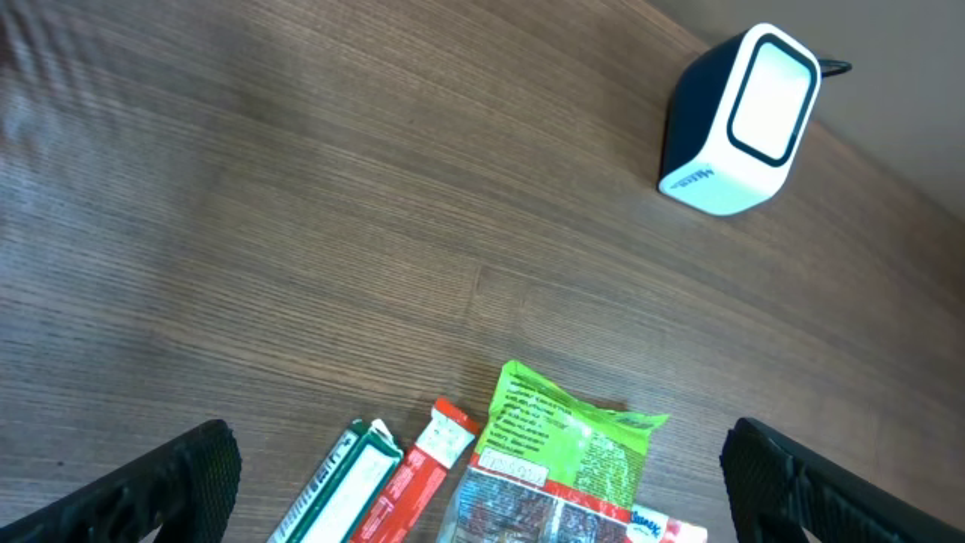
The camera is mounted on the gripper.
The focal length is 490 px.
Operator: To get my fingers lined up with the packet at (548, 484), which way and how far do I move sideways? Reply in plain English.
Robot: I need to move sideways to line up with the packet at (548, 484), and the move is 42 mm to the right.
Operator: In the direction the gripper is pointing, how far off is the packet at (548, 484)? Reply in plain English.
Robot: The fingertips would draw even with the packet at (548, 484) after a forward move of 148 mm.
